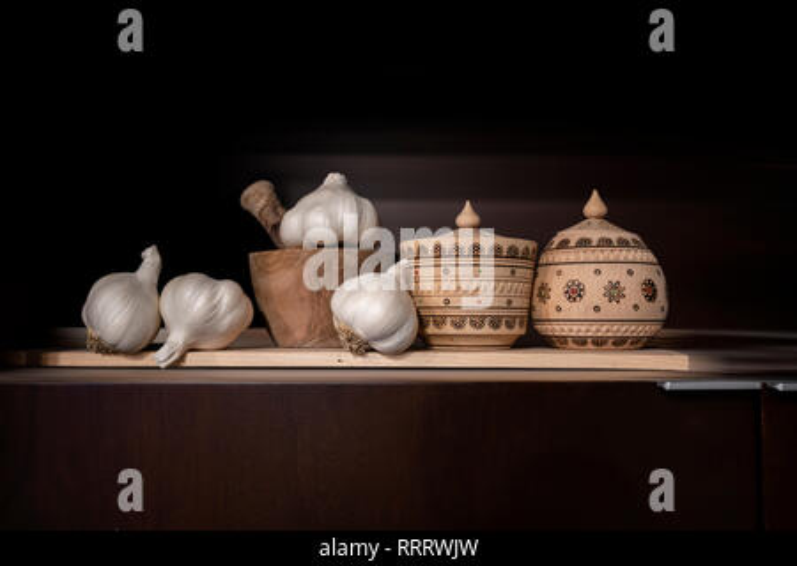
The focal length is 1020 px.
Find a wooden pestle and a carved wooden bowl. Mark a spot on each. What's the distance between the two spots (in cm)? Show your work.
Wooden pestle: pixel (264, 207), depth ≈ 72.7 cm
Carved wooden bowl: pixel (472, 287), depth ≈ 66.2 cm
Difference in the image plane ≈ 15.3 cm
Depth difference = 72.7 - 66.2 = 6.5 cm
Straight-line distance = √(difference in the image plane² + depth difference²) = √(15.3² + 6.5²) = 16.6 cm
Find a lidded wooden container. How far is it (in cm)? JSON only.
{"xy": [599, 287], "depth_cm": 65.9}
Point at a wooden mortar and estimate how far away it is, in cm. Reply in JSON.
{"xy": [294, 298], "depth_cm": 69.3}
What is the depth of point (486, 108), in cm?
80.3
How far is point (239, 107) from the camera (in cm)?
80.3
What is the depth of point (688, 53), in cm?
78.0
